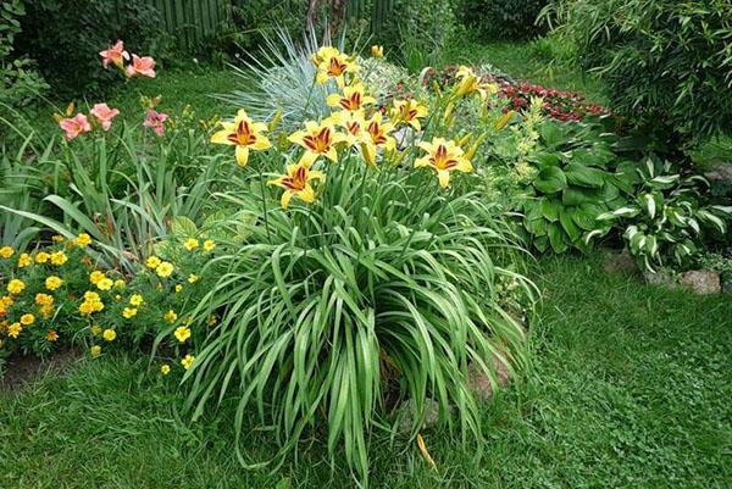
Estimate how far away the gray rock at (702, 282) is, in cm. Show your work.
Edges: (678, 281), (720, 278)
Actual size ≈ 21.1 cm
Apparent size = sqrt((720 - 678)^2 + (281 - 278)^2) = 42 px
Focal length ≈ 650 px
Distance from the camera = focal length * actual size / apparent size = 650 * 21.1 / 42 = 326.5 cm
